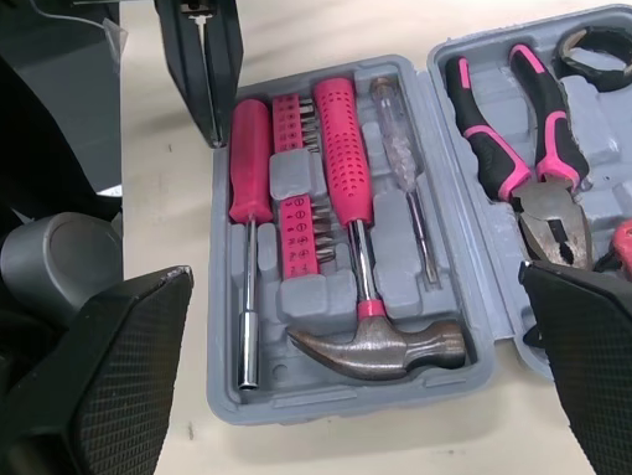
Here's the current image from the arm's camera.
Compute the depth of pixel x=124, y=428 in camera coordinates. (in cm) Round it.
It's about 7 centimeters away.
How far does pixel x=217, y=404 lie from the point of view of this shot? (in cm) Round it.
I'd estimate 20 centimeters.
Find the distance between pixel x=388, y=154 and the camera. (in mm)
It's about 252 millimeters away.
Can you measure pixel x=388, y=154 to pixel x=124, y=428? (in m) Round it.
0.21 meters
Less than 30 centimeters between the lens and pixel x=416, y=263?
yes
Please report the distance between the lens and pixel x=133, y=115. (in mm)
Its depth is about 331 millimeters.
